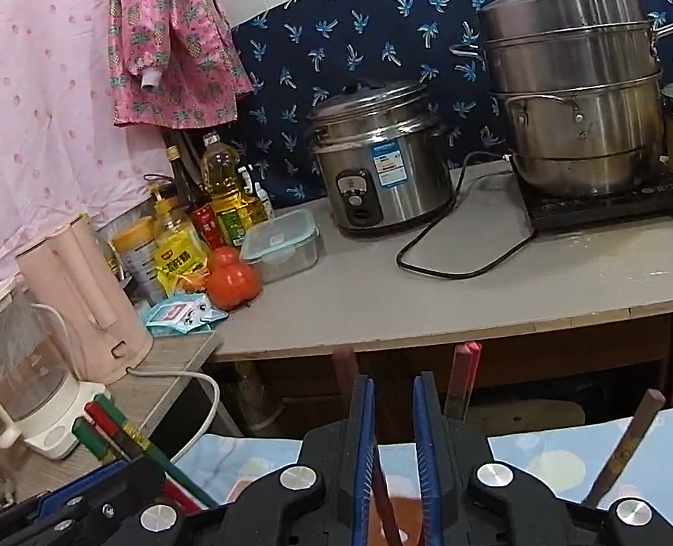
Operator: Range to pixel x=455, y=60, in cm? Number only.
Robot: 90.0
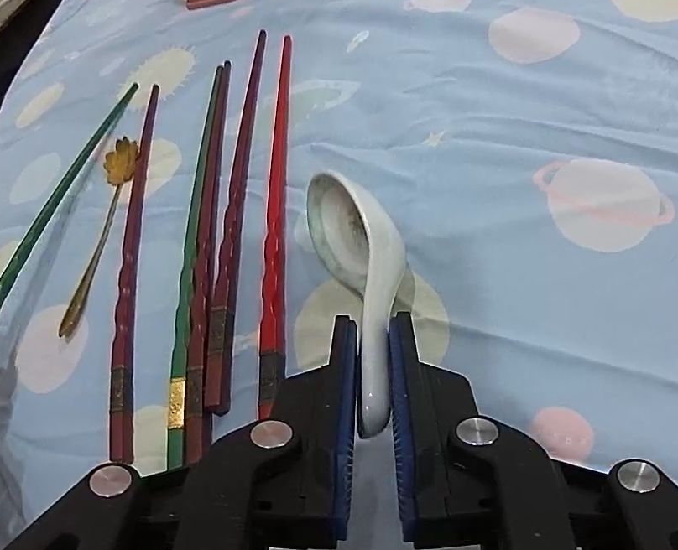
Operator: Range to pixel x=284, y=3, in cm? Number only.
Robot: 31.9
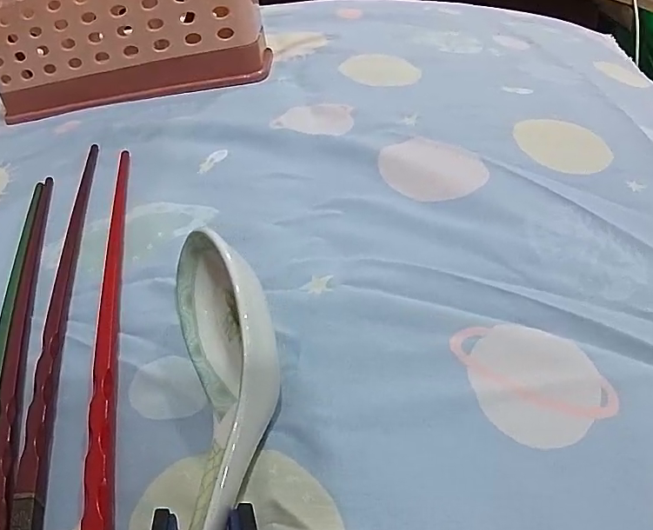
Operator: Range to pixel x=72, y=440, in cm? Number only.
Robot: 13.3
